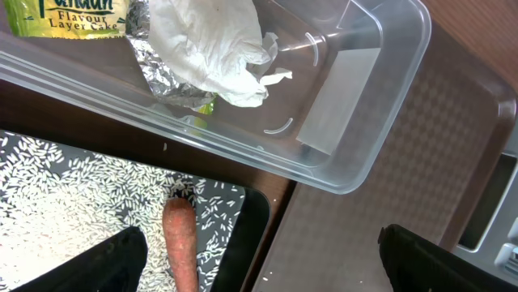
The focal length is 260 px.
Question: Sideways distance, fingertips to the yellow-green wrapper? (Unit: centimetres) Roughly is fine. Tell me briefly.
Answer: Approximately 12cm left.

Question: would 6.4cm of forward travel leave the gripper short of the carrot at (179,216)
Answer: yep

Question: Would the hand remain short of the yellow-green wrapper following a 9cm forward move along its axis?
Answer: yep

Question: With respect to the gripper, is the carrot located on the left or on the right? Tell me briefly.
Answer: Left!

